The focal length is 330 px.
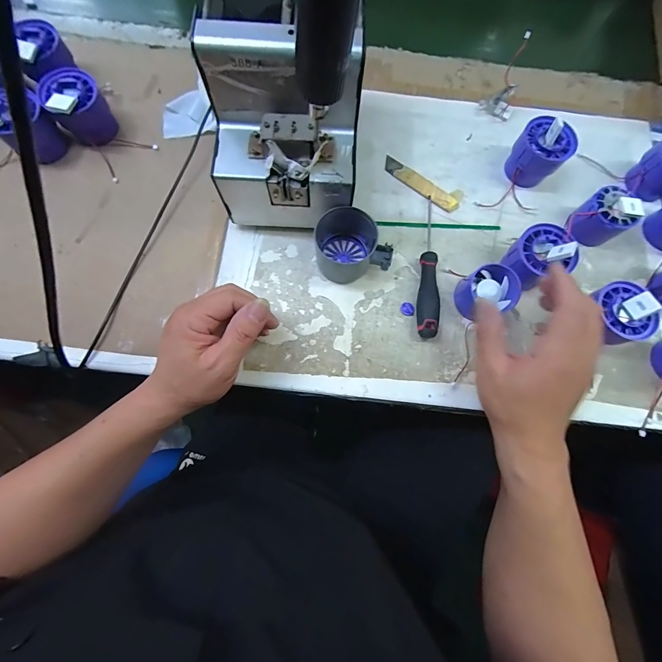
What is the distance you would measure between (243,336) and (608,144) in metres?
0.489

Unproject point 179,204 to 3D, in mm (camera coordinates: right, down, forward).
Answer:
(-166, -139, 358)

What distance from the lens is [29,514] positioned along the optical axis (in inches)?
9.81

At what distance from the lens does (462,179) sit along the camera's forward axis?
384 millimetres

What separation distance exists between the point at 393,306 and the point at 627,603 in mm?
689

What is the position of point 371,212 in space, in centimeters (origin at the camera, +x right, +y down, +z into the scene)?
(4.5, -13.2, 36.4)

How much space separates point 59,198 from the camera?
35.2 cm

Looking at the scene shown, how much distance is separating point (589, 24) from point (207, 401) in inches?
35.05

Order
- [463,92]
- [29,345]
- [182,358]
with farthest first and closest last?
[463,92] → [29,345] → [182,358]

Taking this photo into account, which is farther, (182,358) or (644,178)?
(644,178)

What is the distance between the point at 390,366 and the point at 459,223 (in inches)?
7.28

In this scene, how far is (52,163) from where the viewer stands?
0.362 metres

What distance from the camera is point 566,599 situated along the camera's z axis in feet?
0.830

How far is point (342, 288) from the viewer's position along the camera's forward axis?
0.345m

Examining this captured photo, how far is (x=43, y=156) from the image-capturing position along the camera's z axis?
35.3 cm

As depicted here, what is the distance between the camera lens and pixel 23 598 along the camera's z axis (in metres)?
0.221

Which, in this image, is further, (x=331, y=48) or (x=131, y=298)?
(x=131, y=298)

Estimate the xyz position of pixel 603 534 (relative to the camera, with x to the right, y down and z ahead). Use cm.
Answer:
(50.9, 38.1, 60.9)

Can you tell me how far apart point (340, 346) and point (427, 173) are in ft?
0.760

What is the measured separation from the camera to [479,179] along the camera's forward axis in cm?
38.5

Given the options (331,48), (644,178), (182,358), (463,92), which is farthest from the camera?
(463,92)

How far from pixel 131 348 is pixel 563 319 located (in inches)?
14.99

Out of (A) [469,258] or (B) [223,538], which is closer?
(B) [223,538]
